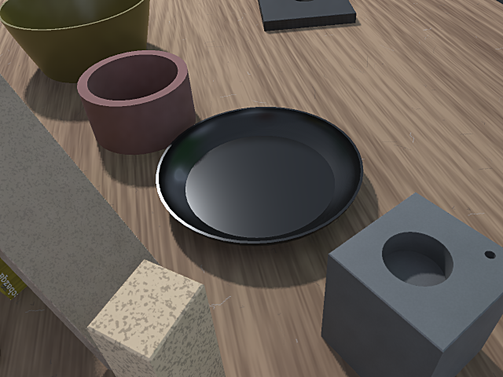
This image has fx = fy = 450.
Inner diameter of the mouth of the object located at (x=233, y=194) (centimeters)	14.6
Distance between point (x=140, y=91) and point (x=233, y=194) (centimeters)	16.8
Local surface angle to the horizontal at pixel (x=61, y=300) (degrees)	52
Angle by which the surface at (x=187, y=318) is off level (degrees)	90
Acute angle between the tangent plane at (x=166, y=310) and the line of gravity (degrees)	90
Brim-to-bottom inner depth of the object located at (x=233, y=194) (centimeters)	1.7
